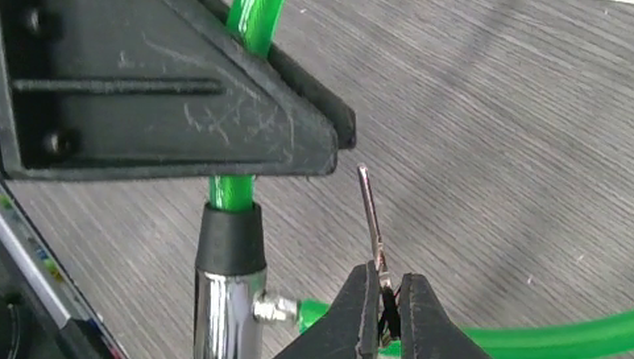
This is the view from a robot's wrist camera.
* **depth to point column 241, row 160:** 16.0 cm
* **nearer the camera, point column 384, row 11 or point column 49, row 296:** Point column 384, row 11
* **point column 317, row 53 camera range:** 33.0 cm
